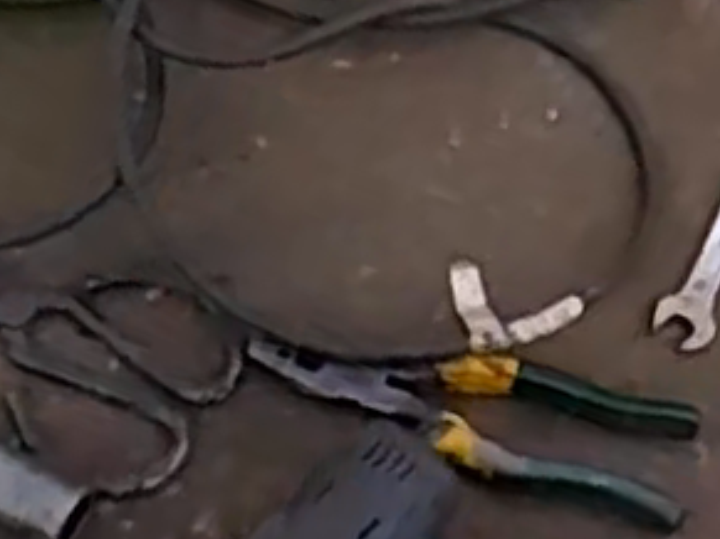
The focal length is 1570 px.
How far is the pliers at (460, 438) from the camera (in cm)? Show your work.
Edges: (247, 343), (682, 522)
Real span across the line of sight ≈ 20.3 cm
Span in pixels = √((682 - 247)² + (522 - 343)²) = 470 px
Distance = focal length × real span / span in pixels = 1570 × 20.3 / 470 = 67.8 cm
